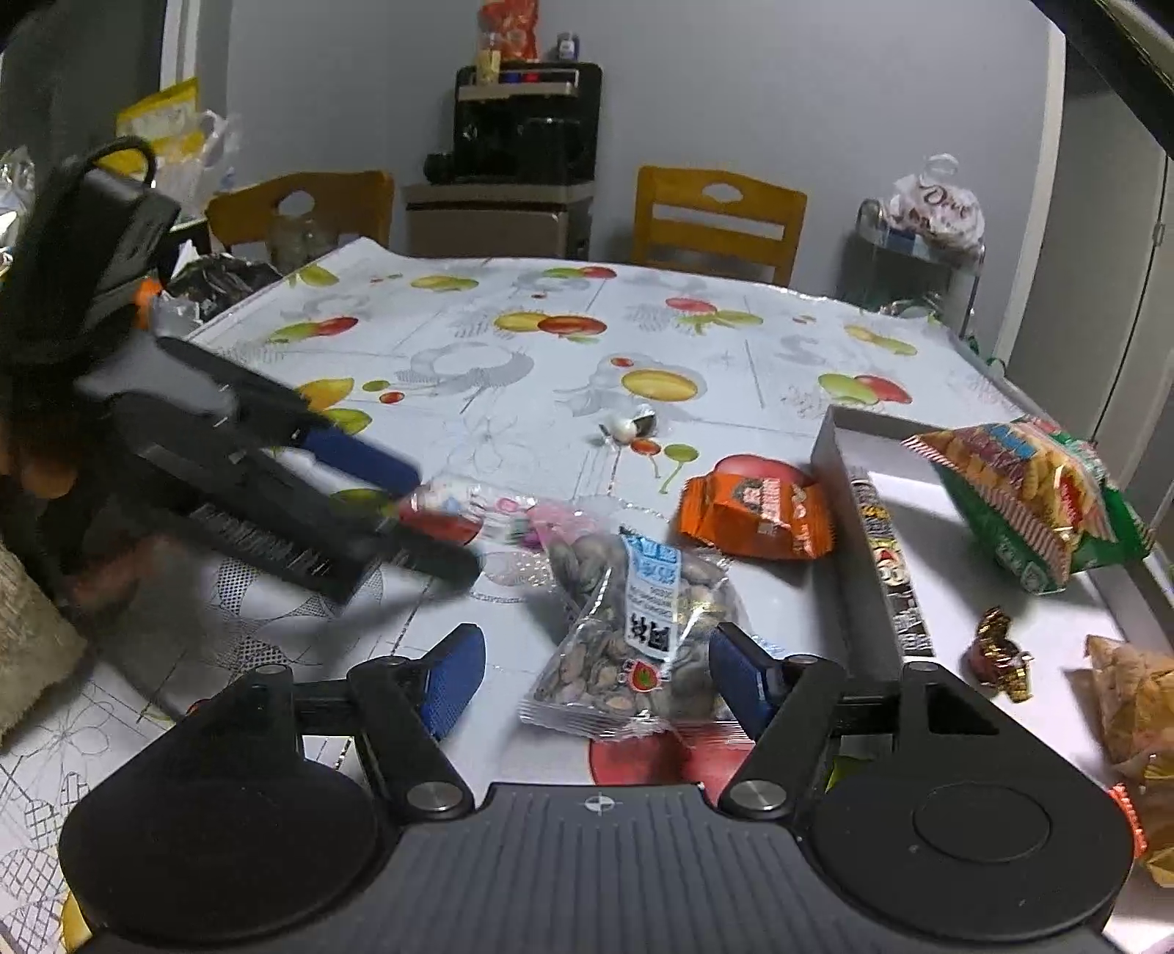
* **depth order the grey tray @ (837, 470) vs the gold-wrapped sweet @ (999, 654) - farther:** The grey tray
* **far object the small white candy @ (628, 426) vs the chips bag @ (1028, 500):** The small white candy
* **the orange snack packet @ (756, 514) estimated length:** 6.9 centimetres
